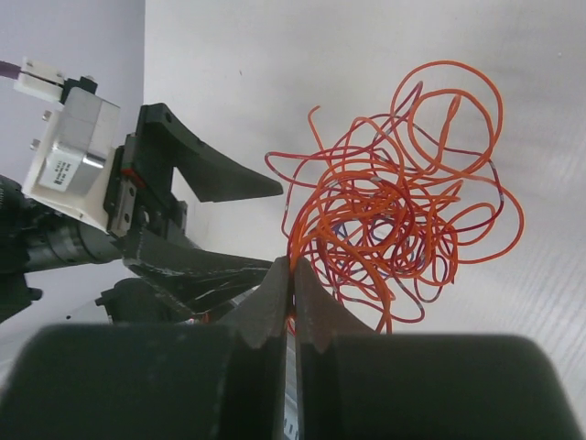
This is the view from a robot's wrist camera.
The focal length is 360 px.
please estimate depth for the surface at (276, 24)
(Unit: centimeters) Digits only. 40.0
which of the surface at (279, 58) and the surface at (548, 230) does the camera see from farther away surface at (279, 58)
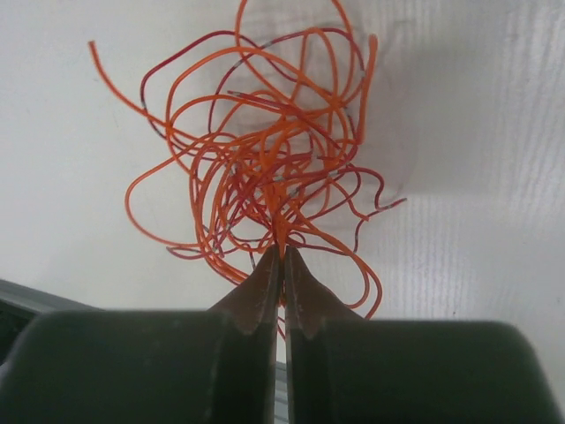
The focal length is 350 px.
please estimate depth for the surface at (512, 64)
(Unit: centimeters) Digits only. 13.5
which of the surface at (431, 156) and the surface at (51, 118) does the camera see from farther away surface at (51, 118)
